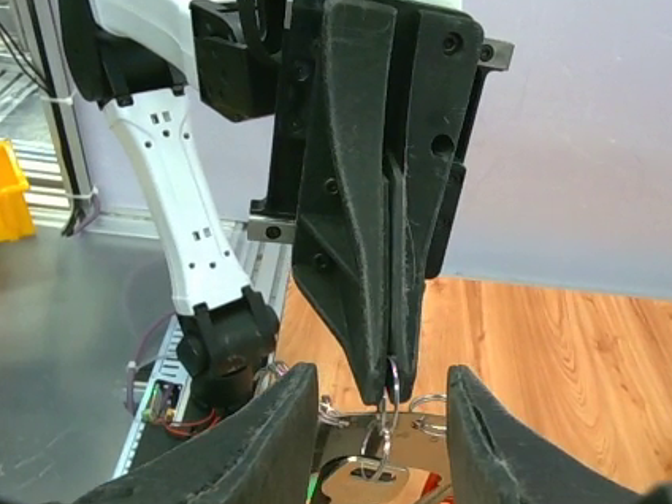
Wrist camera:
The distance from the fingertips to the silver key seen at <351, 488> is 0.055 m.
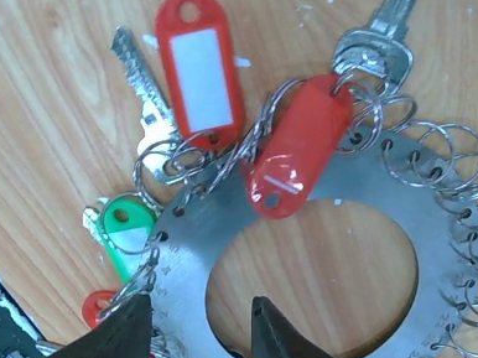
The distance from the fingertips to the white label seen at <195, 50> is 0.080 m.
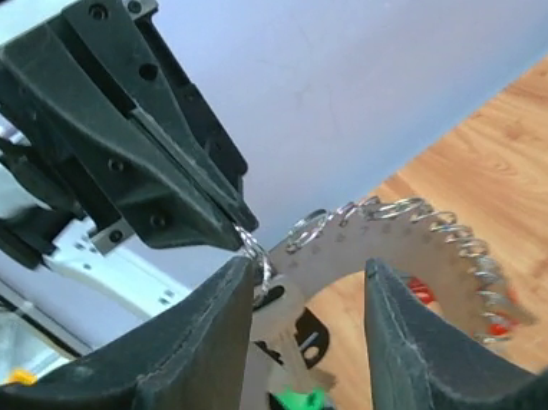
The distance from the fingertips to the green tag is 0.091 m.
